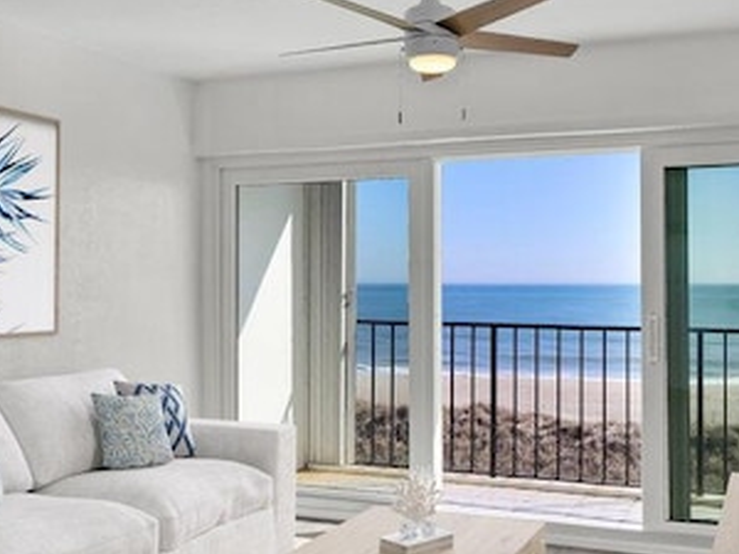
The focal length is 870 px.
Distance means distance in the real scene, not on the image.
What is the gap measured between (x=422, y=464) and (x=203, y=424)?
48.0 inches

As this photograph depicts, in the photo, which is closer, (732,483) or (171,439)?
(732,483)

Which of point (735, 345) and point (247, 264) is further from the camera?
point (247, 264)

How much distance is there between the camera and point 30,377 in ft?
14.0

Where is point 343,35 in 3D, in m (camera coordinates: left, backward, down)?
(0.11, -4.26, -1.16)

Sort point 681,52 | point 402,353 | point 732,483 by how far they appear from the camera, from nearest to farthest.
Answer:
point 732,483 → point 681,52 → point 402,353

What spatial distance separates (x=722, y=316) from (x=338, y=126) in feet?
7.61

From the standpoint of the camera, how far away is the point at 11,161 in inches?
166

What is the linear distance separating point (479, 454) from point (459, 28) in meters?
3.82

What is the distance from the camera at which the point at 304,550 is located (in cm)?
297

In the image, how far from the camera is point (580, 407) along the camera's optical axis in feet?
19.0

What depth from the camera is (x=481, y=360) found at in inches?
240

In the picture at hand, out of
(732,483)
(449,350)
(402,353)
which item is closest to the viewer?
(732,483)

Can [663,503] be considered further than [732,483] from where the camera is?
Yes

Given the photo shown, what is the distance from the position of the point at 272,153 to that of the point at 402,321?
1236 mm

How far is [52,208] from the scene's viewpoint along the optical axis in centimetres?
441

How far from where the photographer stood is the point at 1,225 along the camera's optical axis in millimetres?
4170

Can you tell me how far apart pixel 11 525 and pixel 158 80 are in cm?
282

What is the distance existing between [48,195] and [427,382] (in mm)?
2104

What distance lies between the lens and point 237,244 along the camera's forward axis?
5421 mm

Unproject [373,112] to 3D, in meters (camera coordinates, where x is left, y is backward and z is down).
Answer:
(-0.03, -4.82, -0.91)

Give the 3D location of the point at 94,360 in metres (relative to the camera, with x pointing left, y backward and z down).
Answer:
(1.36, -4.65, 0.43)

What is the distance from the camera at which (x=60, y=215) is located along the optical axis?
4453 millimetres
